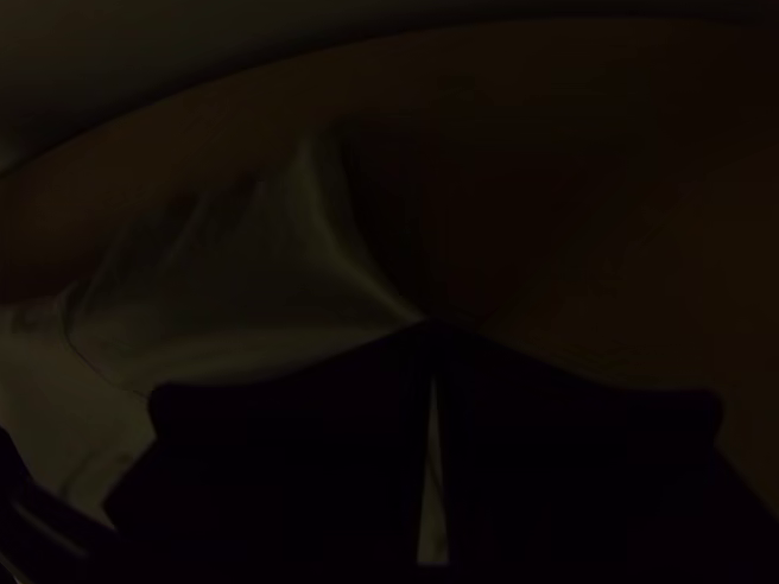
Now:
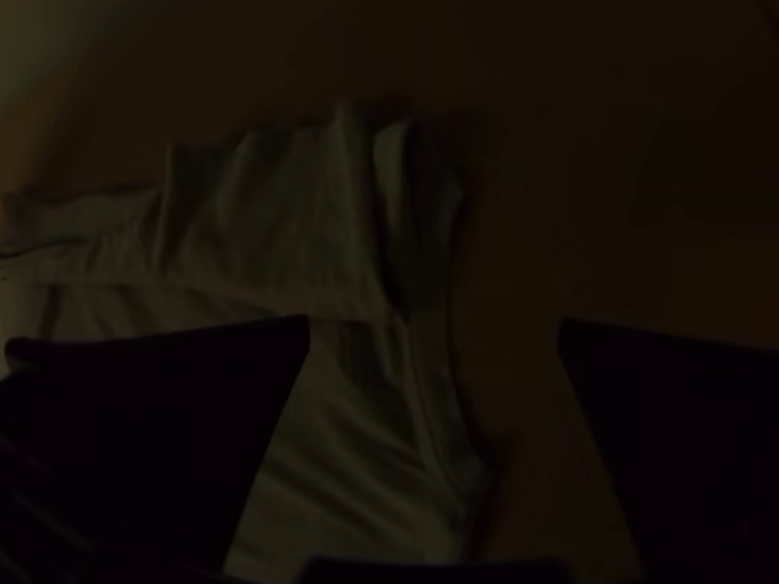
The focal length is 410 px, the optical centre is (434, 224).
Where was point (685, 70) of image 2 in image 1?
[777, 315]
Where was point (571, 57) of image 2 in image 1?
[643, 330]
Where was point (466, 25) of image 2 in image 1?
[487, 271]
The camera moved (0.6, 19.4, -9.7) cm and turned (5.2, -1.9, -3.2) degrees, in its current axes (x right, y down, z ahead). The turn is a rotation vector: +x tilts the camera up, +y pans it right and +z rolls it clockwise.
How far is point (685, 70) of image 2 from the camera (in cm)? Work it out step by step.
Match in image 1: (777, 315)
Lens distortion: too large to triangulate
Depth by eye ≈ 25.1 cm
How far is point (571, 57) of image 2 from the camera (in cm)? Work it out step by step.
Match in image 1: (643, 330)
Lens distortion: too large to triangulate
Depth by eye ≈ 26.5 cm
